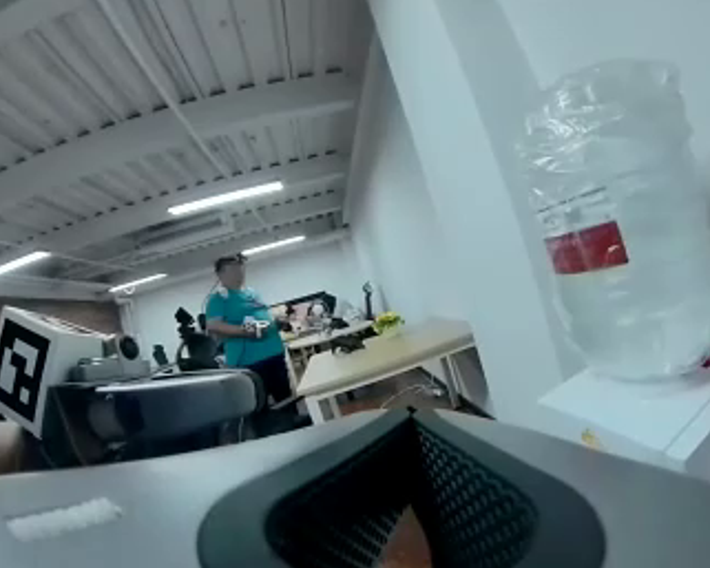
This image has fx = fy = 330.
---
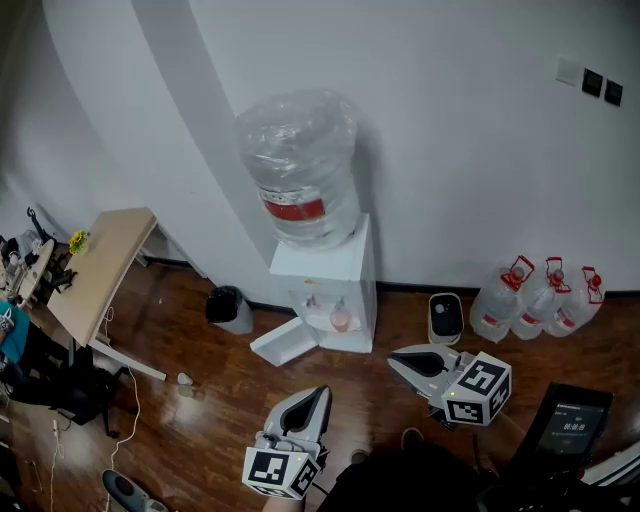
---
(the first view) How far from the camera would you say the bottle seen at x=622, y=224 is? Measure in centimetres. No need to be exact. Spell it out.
Thirty-four centimetres

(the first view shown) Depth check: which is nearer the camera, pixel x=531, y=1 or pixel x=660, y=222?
Pixel x=660, y=222

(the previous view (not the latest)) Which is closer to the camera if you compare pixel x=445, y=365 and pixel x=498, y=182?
Pixel x=498, y=182

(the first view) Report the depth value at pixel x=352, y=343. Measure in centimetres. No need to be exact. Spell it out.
Two hundred forty-one centimetres

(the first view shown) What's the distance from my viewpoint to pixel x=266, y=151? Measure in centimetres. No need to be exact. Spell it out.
Three hundred eighty-seven centimetres

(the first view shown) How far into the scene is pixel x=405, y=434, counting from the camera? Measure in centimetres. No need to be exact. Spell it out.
Ten centimetres

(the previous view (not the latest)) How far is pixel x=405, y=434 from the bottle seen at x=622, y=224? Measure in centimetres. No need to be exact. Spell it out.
Forty-two centimetres

